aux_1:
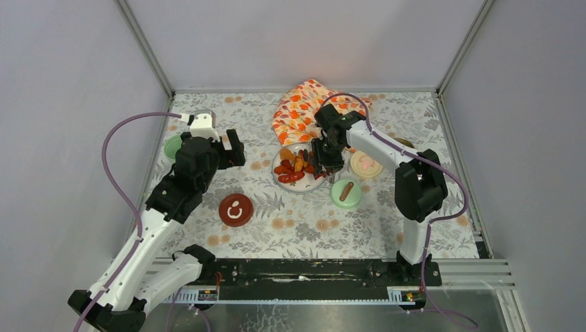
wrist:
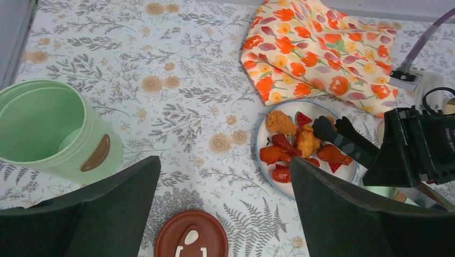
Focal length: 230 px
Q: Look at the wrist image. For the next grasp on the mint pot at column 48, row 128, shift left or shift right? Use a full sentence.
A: For alignment with the mint pot at column 48, row 128, the direction of travel is left.
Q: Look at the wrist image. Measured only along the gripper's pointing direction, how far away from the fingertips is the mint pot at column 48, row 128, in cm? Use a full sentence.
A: Moving straight along its axis, the tool tip reaches the level of the mint pot at column 48, row 128 after 14.4 centimeters.
